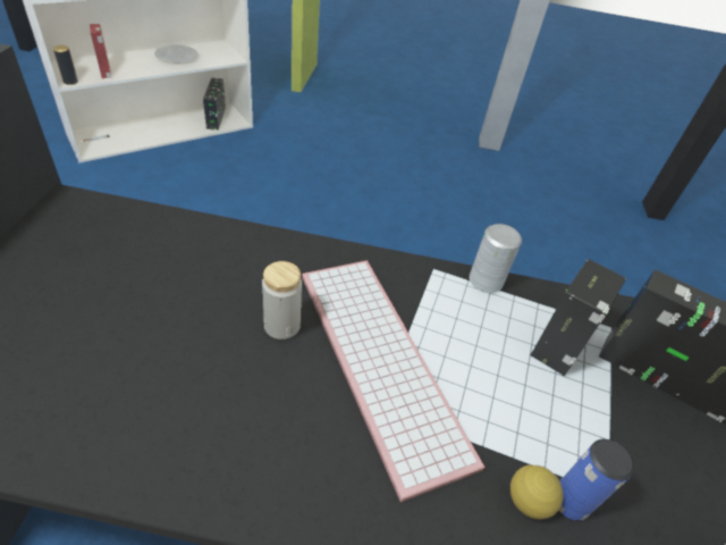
Distance, the can at (495, 258) to the ball at (537, 492)? approximately 404mm
how far between the keyboard at (390, 383) and the surface at (466, 441) approximately 140mm
The keyboard at (390, 383) closer than 1200mm to the lens? yes
Which is nearer to us in this shot, the can at (495, 258) or the ball at (537, 492)? the ball
Which is nearer in depth, the surface at (285, 286) or the surface at (351, 211)? the surface at (285, 286)
If you measured straight from the surface at (273, 493) to the surface at (351, 211) with a ruler, what would you get? approximately 1549mm
